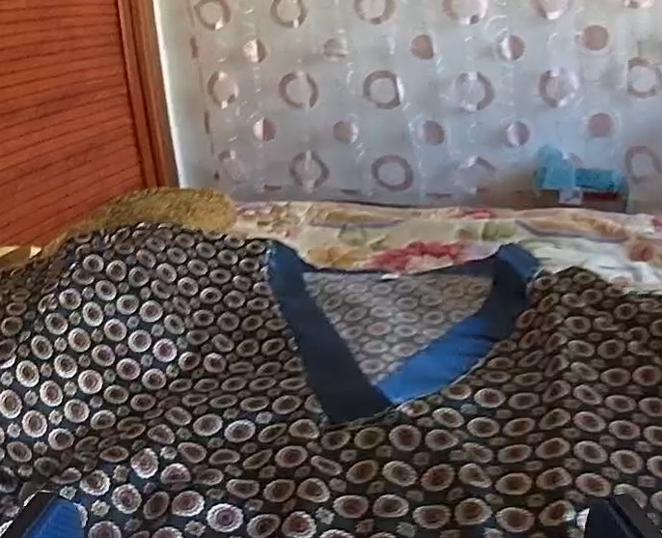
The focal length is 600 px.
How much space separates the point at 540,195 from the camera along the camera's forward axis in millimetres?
1859

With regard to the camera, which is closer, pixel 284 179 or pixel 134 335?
pixel 134 335

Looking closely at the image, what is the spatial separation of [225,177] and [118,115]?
1091 mm

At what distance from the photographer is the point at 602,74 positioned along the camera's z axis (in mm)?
1764

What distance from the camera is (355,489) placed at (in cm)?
28.0

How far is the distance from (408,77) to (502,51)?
0.332m

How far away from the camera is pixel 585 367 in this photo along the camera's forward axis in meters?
0.341

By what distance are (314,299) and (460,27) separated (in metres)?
1.674

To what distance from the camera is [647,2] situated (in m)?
1.615

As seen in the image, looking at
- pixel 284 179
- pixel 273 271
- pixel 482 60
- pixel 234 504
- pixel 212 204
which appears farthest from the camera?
pixel 284 179

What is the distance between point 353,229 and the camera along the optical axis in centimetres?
136.2

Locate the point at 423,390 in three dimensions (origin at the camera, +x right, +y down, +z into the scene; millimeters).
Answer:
(55, 73, 355)

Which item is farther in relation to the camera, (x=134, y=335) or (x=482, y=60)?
(x=482, y=60)

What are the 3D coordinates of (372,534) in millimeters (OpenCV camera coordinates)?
(19, 117, 250)

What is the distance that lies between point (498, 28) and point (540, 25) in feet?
0.464

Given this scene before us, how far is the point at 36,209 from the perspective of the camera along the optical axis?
3.440 ft

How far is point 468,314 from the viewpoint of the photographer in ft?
1.430

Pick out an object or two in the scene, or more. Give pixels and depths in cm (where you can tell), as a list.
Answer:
- floral bedsheet (484, 232)
- plain blue V-neck (388, 357): 39.0 cm
- dark blue patterned shirt (436, 493): 27.2 cm
